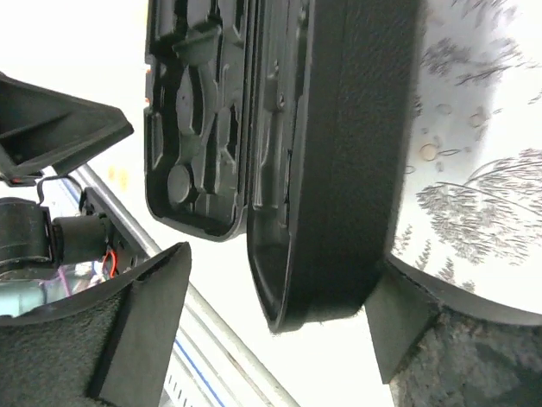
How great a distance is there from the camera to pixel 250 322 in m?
0.277

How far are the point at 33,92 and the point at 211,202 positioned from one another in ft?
0.477

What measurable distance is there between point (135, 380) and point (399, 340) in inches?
3.04

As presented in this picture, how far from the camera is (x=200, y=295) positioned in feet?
1.077

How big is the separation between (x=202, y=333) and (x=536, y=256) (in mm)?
277

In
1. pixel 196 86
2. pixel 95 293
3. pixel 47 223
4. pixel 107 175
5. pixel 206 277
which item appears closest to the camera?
pixel 95 293

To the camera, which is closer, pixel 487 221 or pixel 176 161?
pixel 487 221

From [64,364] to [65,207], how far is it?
0.657m

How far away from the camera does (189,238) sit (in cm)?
33.7

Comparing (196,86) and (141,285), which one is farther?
(196,86)

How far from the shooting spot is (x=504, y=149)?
153 mm

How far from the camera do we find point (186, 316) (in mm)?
344

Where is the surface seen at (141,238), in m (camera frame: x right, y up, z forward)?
(-0.157, -0.042, 0.412)

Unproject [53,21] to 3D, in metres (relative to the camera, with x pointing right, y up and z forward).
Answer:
(-0.365, 0.305, 0.567)

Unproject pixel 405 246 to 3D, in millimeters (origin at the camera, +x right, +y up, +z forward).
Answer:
(75, -24, 186)

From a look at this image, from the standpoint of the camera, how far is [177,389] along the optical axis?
36.1 centimetres

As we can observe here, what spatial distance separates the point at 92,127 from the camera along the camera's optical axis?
0.800 feet

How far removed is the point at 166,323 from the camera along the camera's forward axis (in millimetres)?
118

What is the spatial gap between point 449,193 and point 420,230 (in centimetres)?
2.4

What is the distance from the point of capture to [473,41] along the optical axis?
161 millimetres

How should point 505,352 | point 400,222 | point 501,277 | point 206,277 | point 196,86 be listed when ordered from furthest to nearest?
point 206,277 > point 196,86 > point 400,222 > point 501,277 > point 505,352

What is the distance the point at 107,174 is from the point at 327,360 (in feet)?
1.320

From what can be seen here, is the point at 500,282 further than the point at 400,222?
No
